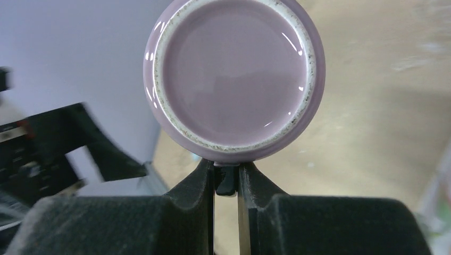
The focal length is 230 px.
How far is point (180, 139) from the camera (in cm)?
10.6
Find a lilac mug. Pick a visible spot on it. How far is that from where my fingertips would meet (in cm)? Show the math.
Where the fingertips would meet: at (227, 154), depth ≈ 15.0 cm
Lilac mug: at (235, 65), depth ≈ 10.3 cm
Forward = object depth - fingertip depth = 10.3 - 15.0 = -4.7 cm
Right of the fingertips ≈ 0.4 cm
Down from the fingertips ≈ -4.5 cm
Distance = √(forward² + right² + down²) = √((-4.7)² + 0.4² + (-4.5)²) = 6.5 cm
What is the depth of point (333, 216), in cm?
3.3
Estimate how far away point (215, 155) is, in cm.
10.8
